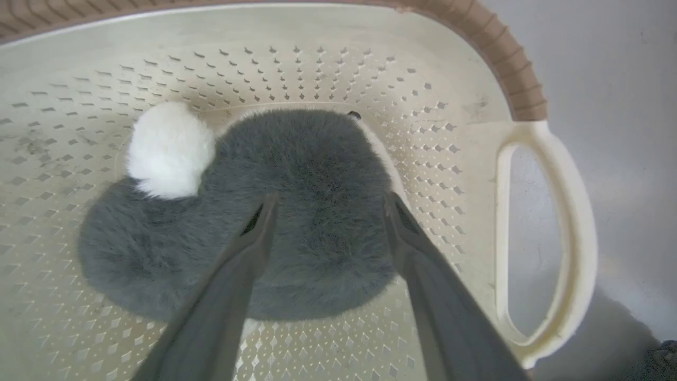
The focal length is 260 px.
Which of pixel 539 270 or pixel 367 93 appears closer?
pixel 367 93

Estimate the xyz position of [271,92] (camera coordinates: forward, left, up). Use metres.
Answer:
(0.189, 0.048, 0.067)

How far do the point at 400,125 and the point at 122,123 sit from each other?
206 millimetres

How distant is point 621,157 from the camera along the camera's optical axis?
273mm

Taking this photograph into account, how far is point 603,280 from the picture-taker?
29.8 centimetres

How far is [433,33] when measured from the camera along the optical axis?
0.112 metres

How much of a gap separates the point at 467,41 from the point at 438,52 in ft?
0.056

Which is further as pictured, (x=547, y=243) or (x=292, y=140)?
(x=547, y=243)

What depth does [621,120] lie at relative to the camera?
26.7 cm

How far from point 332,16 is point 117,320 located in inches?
10.26

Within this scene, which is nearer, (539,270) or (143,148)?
(143,148)

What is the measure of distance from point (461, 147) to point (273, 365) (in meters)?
0.207

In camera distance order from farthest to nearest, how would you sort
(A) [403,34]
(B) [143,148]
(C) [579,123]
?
(C) [579,123] → (B) [143,148] → (A) [403,34]

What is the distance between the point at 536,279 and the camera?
29.3 cm

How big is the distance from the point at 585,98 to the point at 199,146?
0.366m

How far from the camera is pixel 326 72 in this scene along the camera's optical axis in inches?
6.49

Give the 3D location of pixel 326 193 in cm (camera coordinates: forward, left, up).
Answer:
(15.7, 0.6, -0.6)

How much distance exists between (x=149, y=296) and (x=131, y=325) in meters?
0.069

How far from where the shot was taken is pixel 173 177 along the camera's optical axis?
0.158 meters

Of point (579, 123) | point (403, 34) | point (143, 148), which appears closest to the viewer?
point (403, 34)

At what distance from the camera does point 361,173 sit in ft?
0.528

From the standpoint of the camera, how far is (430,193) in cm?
18.7

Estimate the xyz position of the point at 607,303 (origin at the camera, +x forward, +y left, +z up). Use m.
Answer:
(0.303, -0.339, -0.150)
